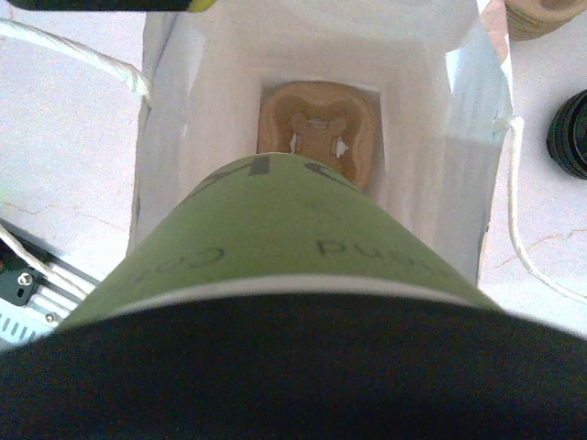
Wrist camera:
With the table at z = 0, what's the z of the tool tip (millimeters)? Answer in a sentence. I'd estimate 294 millimetres.
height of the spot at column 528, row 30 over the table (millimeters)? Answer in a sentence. It's 59 millimetres up.
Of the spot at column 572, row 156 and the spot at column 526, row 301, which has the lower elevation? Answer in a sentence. The spot at column 526, row 301 is lower.
